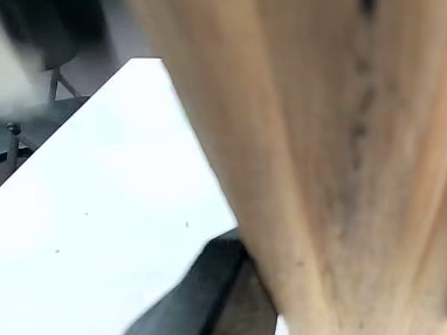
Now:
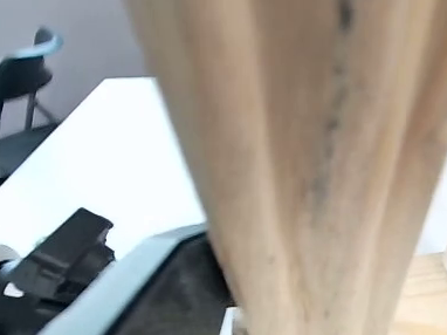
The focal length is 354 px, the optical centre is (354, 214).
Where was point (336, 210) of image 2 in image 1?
moved
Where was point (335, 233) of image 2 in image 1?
moved
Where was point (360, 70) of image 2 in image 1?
moved
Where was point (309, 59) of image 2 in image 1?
moved
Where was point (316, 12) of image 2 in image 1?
moved
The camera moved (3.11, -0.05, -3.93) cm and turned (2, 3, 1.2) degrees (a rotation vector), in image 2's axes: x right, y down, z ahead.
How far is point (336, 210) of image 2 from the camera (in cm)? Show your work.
Match in image 1: it moved, so can't triangulate
Depth ≈ 6.3 cm
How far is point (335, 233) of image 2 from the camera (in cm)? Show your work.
Match in image 1: it moved, so can't triangulate
Depth ≈ 6.6 cm
